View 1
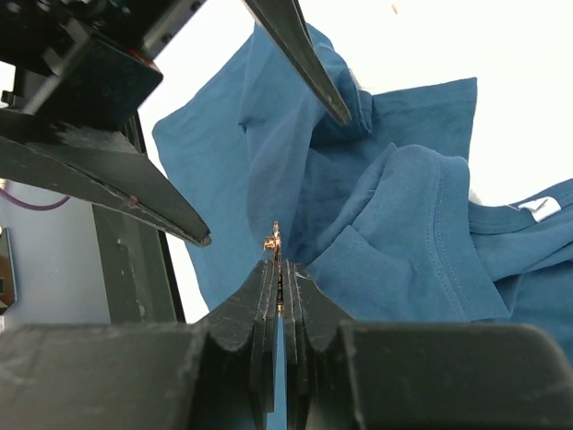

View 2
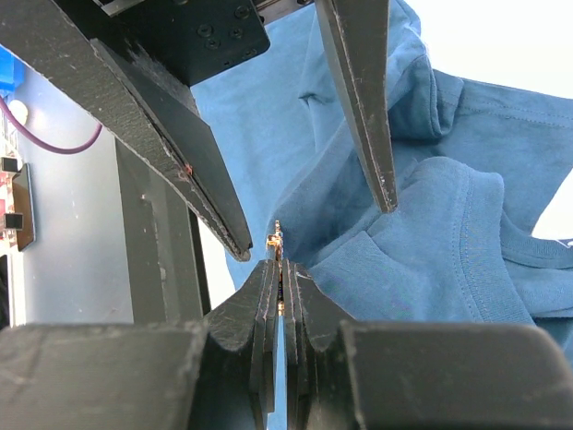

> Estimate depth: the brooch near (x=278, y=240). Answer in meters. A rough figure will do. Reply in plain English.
Depth: 0.15 m.
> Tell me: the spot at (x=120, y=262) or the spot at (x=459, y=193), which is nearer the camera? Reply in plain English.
That's the spot at (x=459, y=193).
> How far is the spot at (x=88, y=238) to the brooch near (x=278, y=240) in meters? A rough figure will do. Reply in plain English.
Close to 0.51 m.
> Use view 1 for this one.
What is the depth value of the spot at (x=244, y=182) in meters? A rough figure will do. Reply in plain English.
Approximately 0.38 m.
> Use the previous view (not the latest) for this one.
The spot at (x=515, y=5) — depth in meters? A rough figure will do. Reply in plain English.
That's 0.26 m.
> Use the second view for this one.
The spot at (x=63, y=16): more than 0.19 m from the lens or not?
No
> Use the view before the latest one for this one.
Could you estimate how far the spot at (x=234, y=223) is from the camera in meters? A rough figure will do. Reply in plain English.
Looks like 0.39 m.
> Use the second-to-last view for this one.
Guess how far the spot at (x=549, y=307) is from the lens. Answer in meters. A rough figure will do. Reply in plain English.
I'd estimate 0.23 m.
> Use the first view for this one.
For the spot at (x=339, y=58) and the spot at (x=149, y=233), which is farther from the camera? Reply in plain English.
the spot at (x=149, y=233)
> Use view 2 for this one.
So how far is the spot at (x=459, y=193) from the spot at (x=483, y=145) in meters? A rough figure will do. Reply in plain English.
I'd say 0.09 m.
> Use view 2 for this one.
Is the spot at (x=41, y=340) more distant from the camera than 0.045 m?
No
